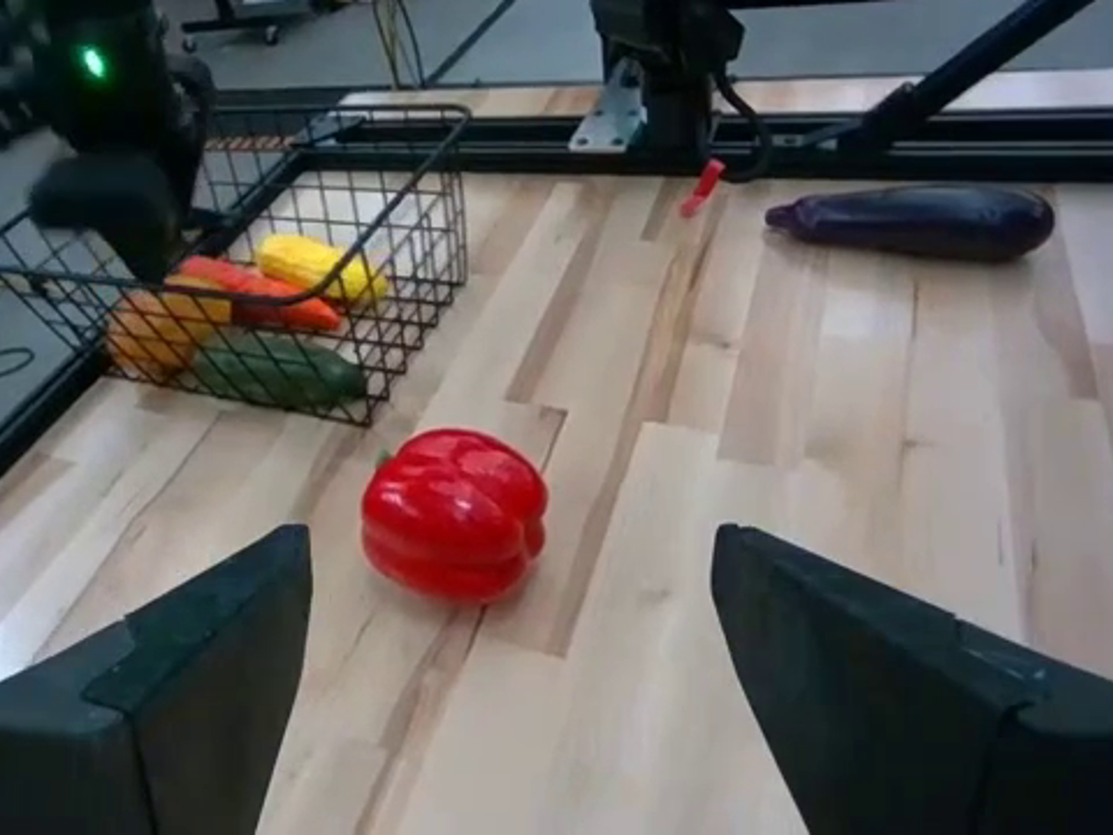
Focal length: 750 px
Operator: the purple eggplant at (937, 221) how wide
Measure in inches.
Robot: 1.7
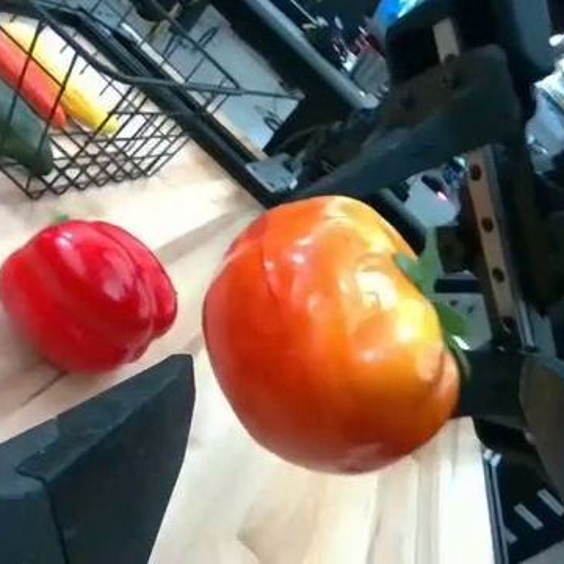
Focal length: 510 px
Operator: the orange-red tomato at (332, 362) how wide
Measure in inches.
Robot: 2.2
